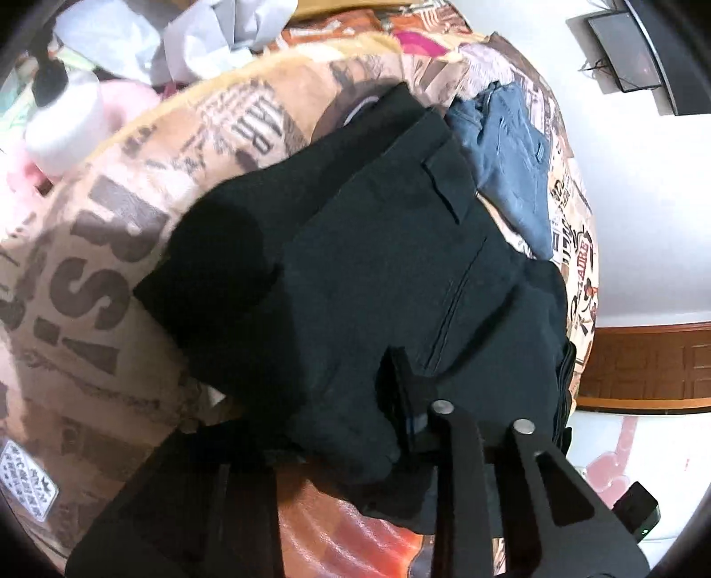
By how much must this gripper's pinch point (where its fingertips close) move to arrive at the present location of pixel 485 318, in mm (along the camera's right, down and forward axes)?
(84, -14, 34)

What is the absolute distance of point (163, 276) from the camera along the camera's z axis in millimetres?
67

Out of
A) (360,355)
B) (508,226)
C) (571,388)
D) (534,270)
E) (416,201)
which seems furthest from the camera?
(571,388)

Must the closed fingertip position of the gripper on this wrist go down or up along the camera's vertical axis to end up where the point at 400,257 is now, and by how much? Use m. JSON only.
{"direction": "up", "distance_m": 0.048}

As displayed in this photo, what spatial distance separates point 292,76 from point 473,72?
1.390ft

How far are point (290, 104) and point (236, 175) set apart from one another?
0.125 ft

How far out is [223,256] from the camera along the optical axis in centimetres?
7.3

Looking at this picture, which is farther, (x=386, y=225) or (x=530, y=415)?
(x=530, y=415)

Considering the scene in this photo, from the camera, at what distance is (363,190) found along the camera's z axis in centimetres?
10.8

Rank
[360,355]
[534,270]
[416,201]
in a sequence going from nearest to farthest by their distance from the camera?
[360,355]
[416,201]
[534,270]

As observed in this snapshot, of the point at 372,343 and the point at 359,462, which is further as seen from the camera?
the point at 372,343

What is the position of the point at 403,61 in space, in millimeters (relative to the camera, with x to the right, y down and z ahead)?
(30, -147, 132)

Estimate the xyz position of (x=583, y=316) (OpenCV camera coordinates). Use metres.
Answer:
(0.569, 0.075, 0.508)

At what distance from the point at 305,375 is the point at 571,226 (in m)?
0.715

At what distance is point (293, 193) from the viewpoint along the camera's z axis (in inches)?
3.51

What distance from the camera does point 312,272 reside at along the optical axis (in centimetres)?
9.2

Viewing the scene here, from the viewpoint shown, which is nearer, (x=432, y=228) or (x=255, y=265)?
(x=255, y=265)

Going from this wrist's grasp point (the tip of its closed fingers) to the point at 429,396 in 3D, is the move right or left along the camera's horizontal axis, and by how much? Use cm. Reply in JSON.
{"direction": "right", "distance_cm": 2.5}

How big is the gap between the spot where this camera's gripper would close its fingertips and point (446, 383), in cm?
5.1

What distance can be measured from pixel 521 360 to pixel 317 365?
0.149 metres

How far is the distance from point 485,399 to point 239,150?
0.568 feet

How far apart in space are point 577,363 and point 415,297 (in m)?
0.640

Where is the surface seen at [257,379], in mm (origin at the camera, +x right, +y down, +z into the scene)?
(-30, 28, 75)

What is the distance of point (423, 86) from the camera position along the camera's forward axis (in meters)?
0.194

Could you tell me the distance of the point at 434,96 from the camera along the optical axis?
0.205m

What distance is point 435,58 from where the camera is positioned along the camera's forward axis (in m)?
0.177

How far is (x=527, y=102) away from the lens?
0.418 meters
